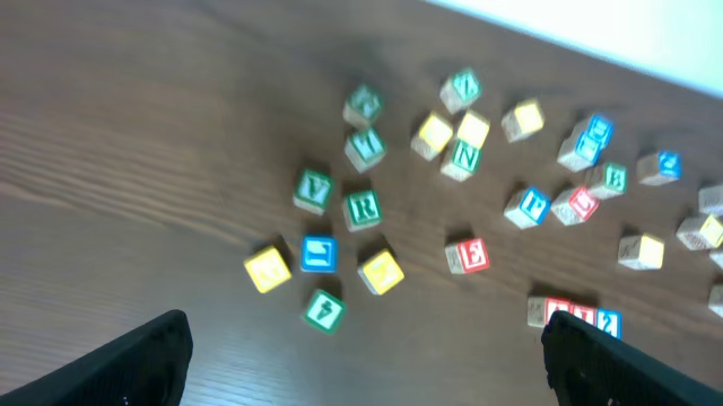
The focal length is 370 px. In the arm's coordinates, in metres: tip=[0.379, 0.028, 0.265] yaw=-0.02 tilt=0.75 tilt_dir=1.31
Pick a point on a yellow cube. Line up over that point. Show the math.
Yellow cube: at (380, 271)
Where the gripper would land: (301, 309)
Gap right in the image ≈ 0.069 m
Gap up in the image ≈ 0.035 m
Image right, in the arm's axes = (cos(yaw), sin(yaw)) = (cos(-0.02), sin(-0.02)) = (1.000, -0.020)
Image up, in the arm's axes = (-sin(yaw), cos(yaw)) = (0.020, 1.000)
Move = gap right × image right + gap up × image up = 0.069 × (1.000, -0.020) + 0.035 × (0.020, 1.000) = (0.070, 0.034) m
New position = tip + move = (0.379, 0.028) + (0.070, 0.034) = (0.449, 0.062) m
Length of the move = √(0.070² + 0.034²) = 0.078 m
Already lined up (within 0.02 m)? 0.078 ≥ 0.02, so no
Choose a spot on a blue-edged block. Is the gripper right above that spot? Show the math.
Blue-edged block: at (318, 244)
Where the gripper would land: (301, 309)
Gap right in the image ≈ 0.011 m
Gap up in the image ≈ 0.059 m
Image right, in the arm's axes = (cos(yaw), sin(yaw)) = (cos(-0.02), sin(-0.02)) = (1.000, -0.020)
Image up, in the arm's axes = (-sin(yaw), cos(yaw)) = (0.020, 1.000)
Move = gap right × image right + gap up × image up = 0.011 × (1.000, -0.020) + 0.059 × (0.020, 1.000) = (0.012, 0.059) m
New position = tip + move = (0.379, 0.028) + (0.012, 0.059) = (0.391, 0.087) m
Length of the move = √(0.012² + 0.059²) = 0.060 m
Lined up (within 0.02 m)? 0.060 ≥ 0.02, so no
